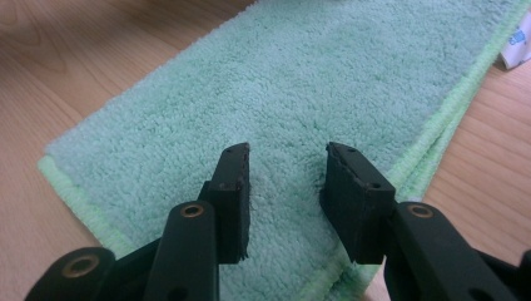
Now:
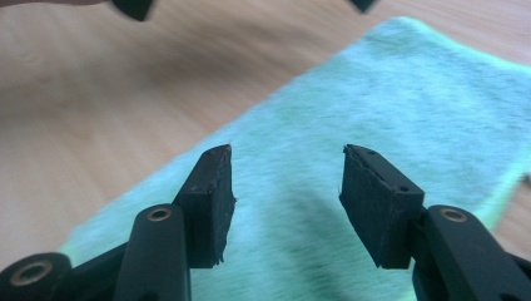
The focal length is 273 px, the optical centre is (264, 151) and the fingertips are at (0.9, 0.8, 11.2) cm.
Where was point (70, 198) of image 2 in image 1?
[51, 125]
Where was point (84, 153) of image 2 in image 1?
[61, 85]
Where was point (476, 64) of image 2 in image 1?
out of view
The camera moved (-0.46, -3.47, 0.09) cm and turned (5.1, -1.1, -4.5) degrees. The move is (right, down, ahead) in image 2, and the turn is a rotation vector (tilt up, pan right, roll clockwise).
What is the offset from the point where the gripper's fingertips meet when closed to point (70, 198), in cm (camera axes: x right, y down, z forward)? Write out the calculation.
Match in image 1: (51, 125)
Lens distortion: small
Corrected for the turn = (51, 125) rotated by (-5.1, 1.1, 4.5) degrees = (62, 134)
Disparity in y = 134 − 198 = -64 px
Pixels from centre = 134 − 151 = -17 px
Depth = (focal length × move down − pixels from centre × move ahead) / disparity = (273 × (-3.47) − (-17) × 0.09) / (-64) = (-947.31 − (-1.53)) / (-64) = -945.78 / (-64) = 14.8 cm
Right of the camera = (x − centre x) × depth / focal length = (70 − 264) × 14.8 / 273 = -10.5 cm
Down from the camera = (y − centre y) × depth / focal length = (198 − 151) × 14.8 / 273 = 2.5 cm
From the fingertips = (right, down, depth) − fingertips = (-10.5, 2.5, 14.8) − (0.9, 0.8, 11.2) = (-11.4, 1.7, 3.6) cm
Would closing now pinch that exact spot? no
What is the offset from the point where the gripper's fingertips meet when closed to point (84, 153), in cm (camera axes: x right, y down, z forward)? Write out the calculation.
Match in image 1: (61, 85)
Lens distortion: small
Corrected for the turn = (61, 85) rotated by (-5.1, 1.1, 4.5) degrees = (78, 96)
Disparity in y = 96 − 153 = -57 px
Pixels from centre = 96 − 151 = -55 px
Depth = (focal length × move down − pixels from centre × move ahead) / disparity = (273 × (-3.47) − (-55) × 0.09) / (-57) = (-947.31 − (-4.95)) / (-57) = -942.36 / (-57) = 16.5 cm
Right of the camera = (x − centre x) × depth / focal length = (84 − 264) × 16.5 / 273 = -10.9 cm
Down from the camera = (y − centre y) × depth / focal length = (153 − 151) × 16.5 / 273 = 0.1 cm
From the fingertips = (right, down, depth) − fingertips = (-10.9, 0.1, 16.5) − (0.9, 0.8, 11.2) = (-11.8, -0.7, 5.3) cm
Would closing now pinch that exact spot? no
